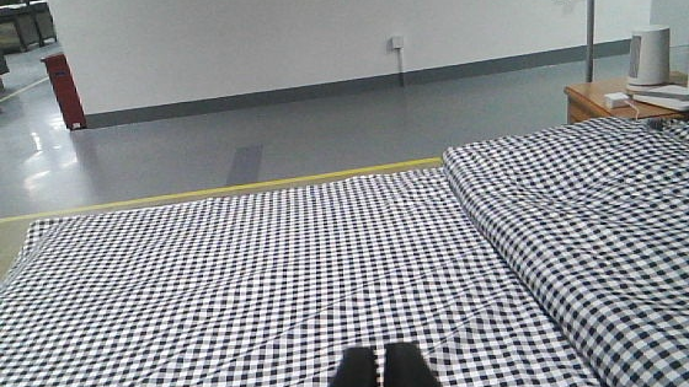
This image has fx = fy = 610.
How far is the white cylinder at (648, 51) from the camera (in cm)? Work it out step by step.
Actual size: about 17.8 cm
Opposite edges: (648, 26), (648, 85)
Size in the image = 85 - 26 = 59 px
Distance = focal length * actual size / size in the image = 610 * 17.8 / 59 = 184.0 cm
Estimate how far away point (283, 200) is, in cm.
147.2
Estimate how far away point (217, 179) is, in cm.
329.3
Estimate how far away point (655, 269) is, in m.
0.854
